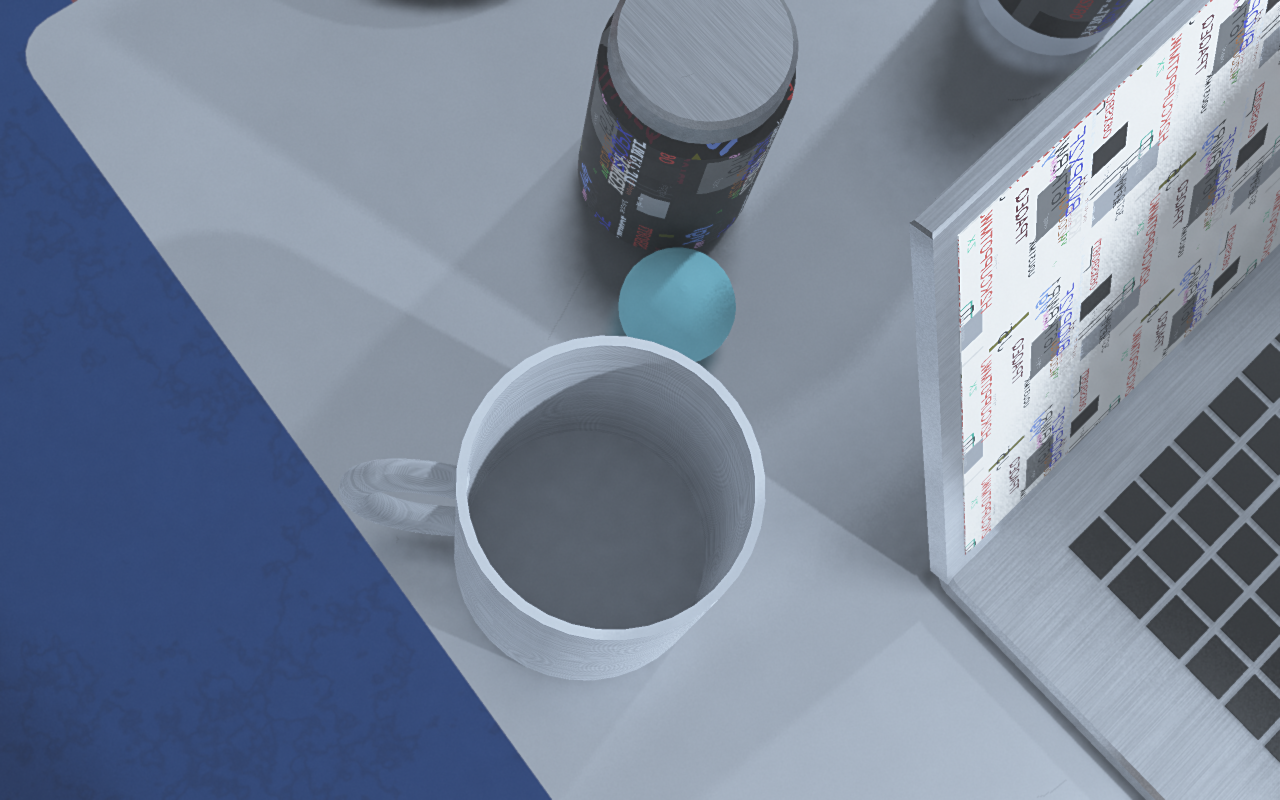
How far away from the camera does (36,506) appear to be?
58.19 inches

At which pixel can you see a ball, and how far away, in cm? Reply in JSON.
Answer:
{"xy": [678, 302], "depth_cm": 63.0}

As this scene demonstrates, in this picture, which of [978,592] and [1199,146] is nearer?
[1199,146]

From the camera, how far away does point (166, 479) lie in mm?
1494

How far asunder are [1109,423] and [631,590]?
0.598ft

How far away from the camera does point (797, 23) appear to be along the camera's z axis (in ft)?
2.315

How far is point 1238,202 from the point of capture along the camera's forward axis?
61.8 cm

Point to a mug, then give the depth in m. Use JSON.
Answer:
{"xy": [588, 504], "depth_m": 0.647}

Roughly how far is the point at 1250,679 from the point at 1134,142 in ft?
0.735

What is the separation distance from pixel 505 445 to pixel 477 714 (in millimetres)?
883

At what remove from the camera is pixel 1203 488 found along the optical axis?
66.2 cm

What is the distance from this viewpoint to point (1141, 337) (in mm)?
631

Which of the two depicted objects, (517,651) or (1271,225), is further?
(1271,225)

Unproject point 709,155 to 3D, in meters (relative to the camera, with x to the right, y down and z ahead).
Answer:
(0.022, -0.077, 0.584)

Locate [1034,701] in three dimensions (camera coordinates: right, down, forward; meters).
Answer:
(0.138, 0.106, 0.650)

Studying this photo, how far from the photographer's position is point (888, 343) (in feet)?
2.223

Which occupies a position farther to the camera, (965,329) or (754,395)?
(754,395)

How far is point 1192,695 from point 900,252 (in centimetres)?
18.9

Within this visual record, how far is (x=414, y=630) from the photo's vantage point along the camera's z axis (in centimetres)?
148.4
